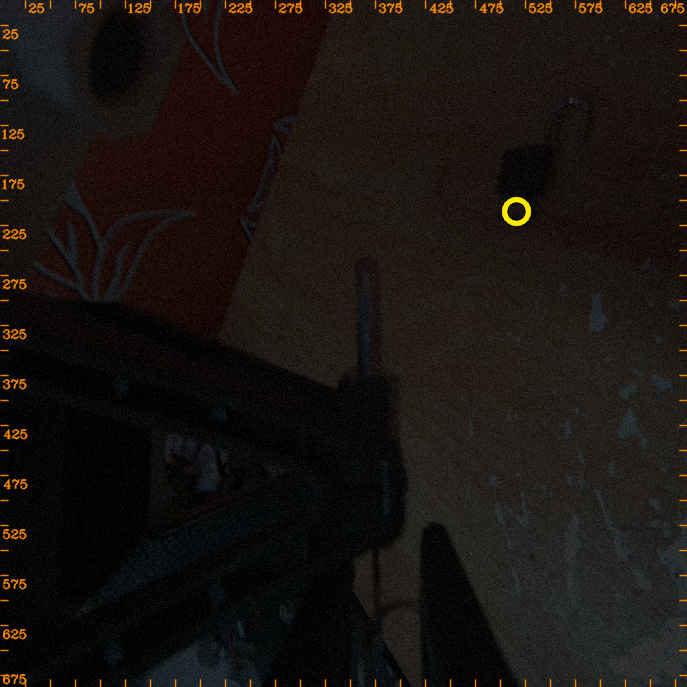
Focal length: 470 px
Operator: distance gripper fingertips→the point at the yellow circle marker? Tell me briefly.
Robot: roughly 23.9 cm
